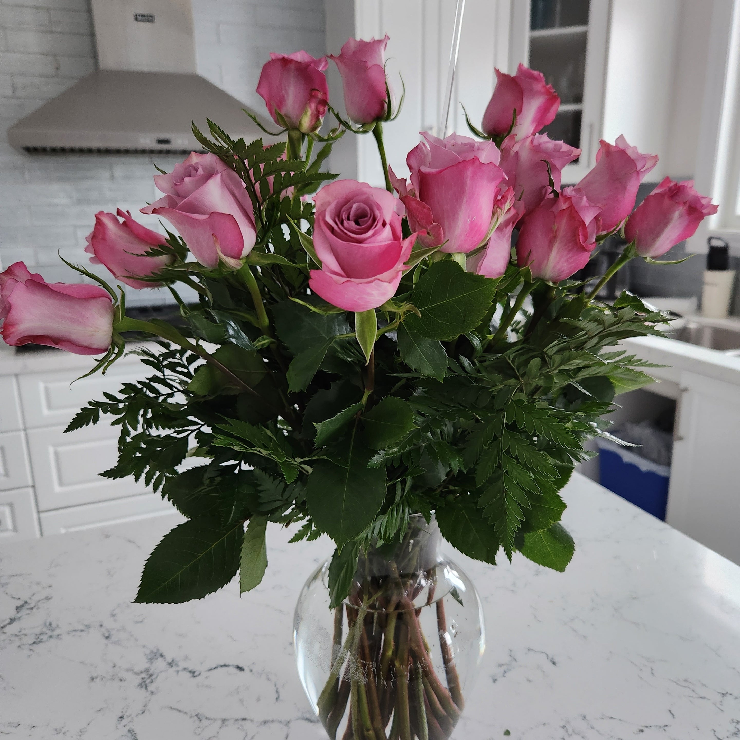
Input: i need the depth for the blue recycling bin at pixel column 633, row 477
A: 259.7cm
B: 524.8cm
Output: A: 259.7cm
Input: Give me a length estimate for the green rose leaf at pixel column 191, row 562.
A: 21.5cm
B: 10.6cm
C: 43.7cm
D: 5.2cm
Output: B: 10.6cm
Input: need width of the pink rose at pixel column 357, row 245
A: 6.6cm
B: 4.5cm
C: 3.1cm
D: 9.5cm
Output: A: 6.6cm
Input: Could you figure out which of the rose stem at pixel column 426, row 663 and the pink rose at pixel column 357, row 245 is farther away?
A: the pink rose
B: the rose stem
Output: B: the rose stem
